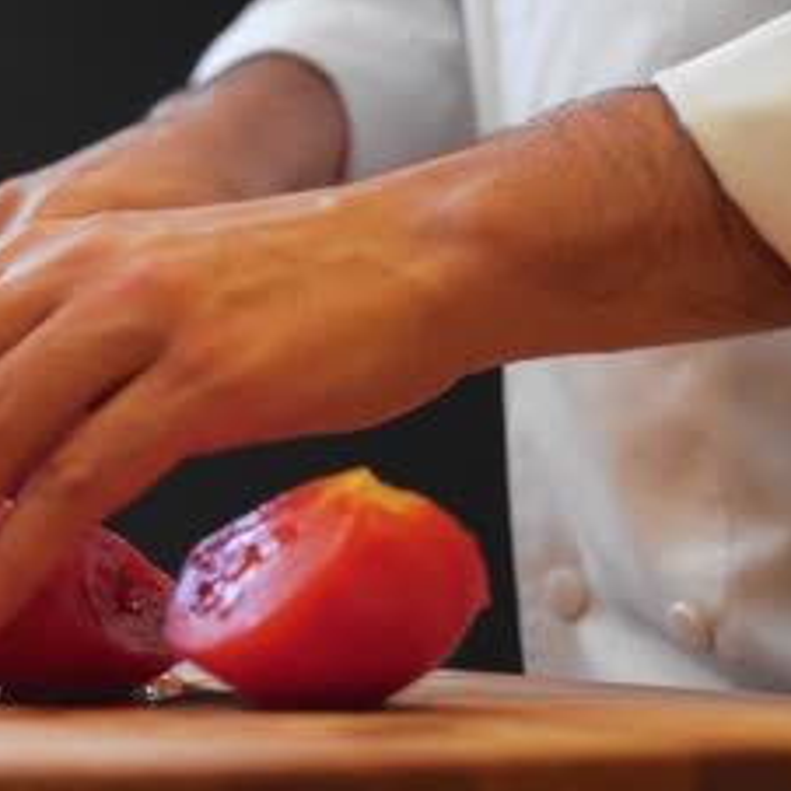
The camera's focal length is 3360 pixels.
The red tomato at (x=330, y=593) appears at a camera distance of 27.1 in.
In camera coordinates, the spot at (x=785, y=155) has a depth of 29.2 in.
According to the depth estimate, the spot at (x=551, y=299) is 29.1 in from the camera.
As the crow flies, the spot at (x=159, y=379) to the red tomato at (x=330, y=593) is 2.3 in.
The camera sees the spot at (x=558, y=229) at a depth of 28.7 in.
